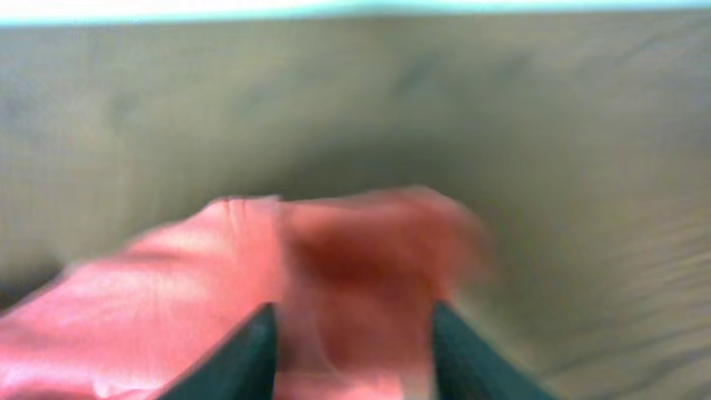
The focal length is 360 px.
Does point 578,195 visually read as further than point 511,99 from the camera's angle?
No

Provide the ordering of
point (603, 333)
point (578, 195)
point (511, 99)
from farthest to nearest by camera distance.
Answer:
point (511, 99) > point (578, 195) > point (603, 333)

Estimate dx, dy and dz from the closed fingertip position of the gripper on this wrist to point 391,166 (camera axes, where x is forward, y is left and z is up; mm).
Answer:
(190, -31, 60)

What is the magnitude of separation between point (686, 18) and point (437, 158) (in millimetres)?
272

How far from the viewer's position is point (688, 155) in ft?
0.95

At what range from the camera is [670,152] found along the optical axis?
289 millimetres

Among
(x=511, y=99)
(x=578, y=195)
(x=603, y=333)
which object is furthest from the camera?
(x=511, y=99)

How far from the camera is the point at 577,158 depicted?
0.29m

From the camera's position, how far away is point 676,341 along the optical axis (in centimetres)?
24.9

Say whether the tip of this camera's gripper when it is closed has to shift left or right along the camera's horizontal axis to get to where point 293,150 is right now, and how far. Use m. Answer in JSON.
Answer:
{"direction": "left", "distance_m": 0.046}

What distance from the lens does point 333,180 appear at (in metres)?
0.28

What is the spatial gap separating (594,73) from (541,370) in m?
0.25

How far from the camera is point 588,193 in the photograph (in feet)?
0.92

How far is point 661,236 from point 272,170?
0.988 feet

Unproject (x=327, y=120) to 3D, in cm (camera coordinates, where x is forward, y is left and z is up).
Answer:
(29.6, 2.1, 6.4)

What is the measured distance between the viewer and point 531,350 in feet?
0.81

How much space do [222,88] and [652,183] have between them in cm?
35.7

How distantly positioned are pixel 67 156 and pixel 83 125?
0.03 metres

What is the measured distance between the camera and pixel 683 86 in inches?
12.05

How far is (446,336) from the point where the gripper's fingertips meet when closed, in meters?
0.03

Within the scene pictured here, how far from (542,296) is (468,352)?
22.4 centimetres

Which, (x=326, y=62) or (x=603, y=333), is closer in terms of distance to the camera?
(x=603, y=333)

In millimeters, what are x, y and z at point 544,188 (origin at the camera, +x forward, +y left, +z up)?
(280, -150, 8)

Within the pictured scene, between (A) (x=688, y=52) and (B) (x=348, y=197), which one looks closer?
(B) (x=348, y=197)

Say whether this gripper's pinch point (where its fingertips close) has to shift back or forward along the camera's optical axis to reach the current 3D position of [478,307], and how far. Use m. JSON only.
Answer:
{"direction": "forward", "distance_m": 0.161}

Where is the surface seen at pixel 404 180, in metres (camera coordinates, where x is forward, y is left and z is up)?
(0.281, -0.041, 0.014)

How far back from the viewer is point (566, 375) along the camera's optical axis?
243 millimetres
